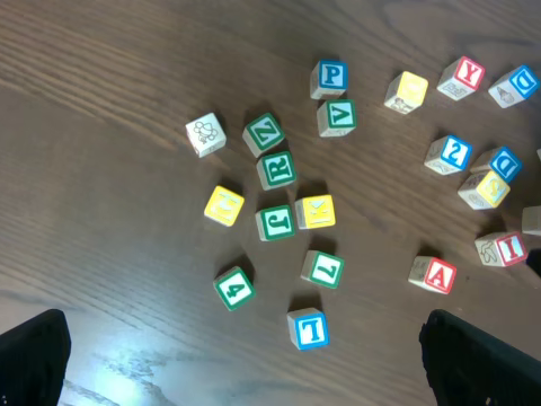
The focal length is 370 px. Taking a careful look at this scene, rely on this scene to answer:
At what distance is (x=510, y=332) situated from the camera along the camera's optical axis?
425 millimetres

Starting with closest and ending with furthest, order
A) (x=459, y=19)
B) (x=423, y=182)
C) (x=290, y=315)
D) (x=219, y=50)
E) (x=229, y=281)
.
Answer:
1. (x=229, y=281)
2. (x=290, y=315)
3. (x=219, y=50)
4. (x=423, y=182)
5. (x=459, y=19)

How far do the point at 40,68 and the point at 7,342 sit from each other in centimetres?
37.7

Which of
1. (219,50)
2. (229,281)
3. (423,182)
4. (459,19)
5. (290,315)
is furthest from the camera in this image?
(459,19)

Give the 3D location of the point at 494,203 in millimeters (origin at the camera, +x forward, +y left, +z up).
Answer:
(404, -235, -1)

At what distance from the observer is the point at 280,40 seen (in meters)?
0.409

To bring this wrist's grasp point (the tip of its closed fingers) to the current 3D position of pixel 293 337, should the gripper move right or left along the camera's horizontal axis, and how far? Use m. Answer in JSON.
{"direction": "right", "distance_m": 0.030}

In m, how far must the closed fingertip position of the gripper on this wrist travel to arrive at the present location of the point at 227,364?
0.299

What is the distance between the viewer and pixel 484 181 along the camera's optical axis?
403mm

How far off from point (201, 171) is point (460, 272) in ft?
1.003

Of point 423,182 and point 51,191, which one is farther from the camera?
point 423,182

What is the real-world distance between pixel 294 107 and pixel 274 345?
25.2 cm

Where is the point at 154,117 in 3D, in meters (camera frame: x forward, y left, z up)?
(0.374, 0.121, 0.089)

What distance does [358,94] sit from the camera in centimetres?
42.0

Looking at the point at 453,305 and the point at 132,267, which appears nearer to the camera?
the point at 132,267

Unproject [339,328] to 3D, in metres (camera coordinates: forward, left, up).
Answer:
(0.388, -0.072, -0.131)

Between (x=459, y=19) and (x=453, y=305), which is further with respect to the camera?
(x=459, y=19)

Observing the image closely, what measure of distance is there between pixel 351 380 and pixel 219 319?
0.152m

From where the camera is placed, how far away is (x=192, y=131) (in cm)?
34.9

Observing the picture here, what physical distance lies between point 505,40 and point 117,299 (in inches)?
21.17

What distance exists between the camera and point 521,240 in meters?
0.404

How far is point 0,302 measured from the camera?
32.7 cm

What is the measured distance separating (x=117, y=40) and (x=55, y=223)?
0.202 metres

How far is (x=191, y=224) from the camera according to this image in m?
0.370

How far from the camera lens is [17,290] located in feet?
1.086

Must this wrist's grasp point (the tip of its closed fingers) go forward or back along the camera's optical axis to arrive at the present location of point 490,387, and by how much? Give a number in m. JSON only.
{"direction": "back", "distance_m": 0.024}

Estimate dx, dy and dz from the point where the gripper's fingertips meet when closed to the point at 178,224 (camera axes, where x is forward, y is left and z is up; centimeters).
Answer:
(27.2, 8.5, 1.1)
